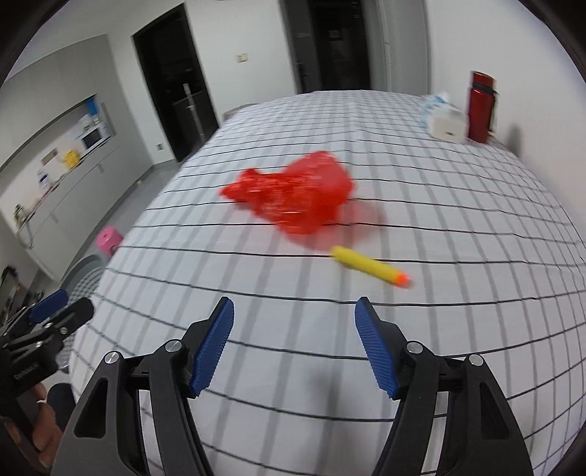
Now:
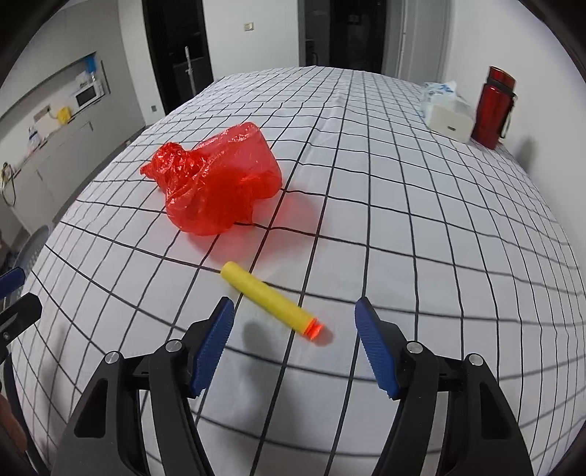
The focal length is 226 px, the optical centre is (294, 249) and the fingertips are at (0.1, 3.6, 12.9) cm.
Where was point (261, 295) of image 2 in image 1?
[369, 265]
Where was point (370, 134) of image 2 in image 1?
[390, 150]
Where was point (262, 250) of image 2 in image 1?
[352, 238]
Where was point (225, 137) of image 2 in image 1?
[305, 162]
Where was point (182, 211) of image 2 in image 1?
[295, 215]
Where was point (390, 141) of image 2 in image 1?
[406, 154]
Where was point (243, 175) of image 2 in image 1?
[330, 188]
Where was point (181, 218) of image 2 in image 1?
[292, 221]
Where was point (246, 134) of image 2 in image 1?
[323, 158]
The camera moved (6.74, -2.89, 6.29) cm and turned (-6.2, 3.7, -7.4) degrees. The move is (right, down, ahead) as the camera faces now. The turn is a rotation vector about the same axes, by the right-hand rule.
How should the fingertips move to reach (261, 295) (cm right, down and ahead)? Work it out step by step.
Match in image 1: (369, 265)
Lens distortion: small
Corrected for the turn = (369, 265) rotated by (6.2, -3.7, 7.4) degrees = (352, 249)
Parallax in x = 352 - 261 = 91 px
Pixels from centre = 352 - 294 = 58 px
Depth = (focal length * move right - pixels from centre * move ahead) / parallax = (226 * 6.74 - 58 * 6.29) / 91 = (1523.24 - 364.82) / 91 = 1158.42 / 91 = 12.7 cm
Right of the camera = (x - centre x) * depth / focal length = (261 - 294) * 12.7 / 226 = -1.9 cm
Down from the camera = (y - centre y) * depth / focal length = (295 - 249) * 12.7 / 226 = 2.6 cm
Offset = (right, down, depth) - fingertips = (-1.9, 2.6, 12.7) - (0.1, 3.6, 12.9) = (-2.0, -1.0, -0.2) cm
Is that point where the fingertips would close? maybe
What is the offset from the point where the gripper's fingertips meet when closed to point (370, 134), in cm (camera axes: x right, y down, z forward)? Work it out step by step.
Match in image 1: (390, 150)
Lens distortion: too large to triangulate
Depth ~ 27.4 cm
Right of the camera ~ 10.7 cm
Down from the camera ~ -16.3 cm
Offset = (right, down, depth) - fingertips = (10.7, -16.3, 27.4) - (0.1, 3.6, 12.9) = (10.6, -19.9, 14.5) cm
Is that point where the fingertips would close? no
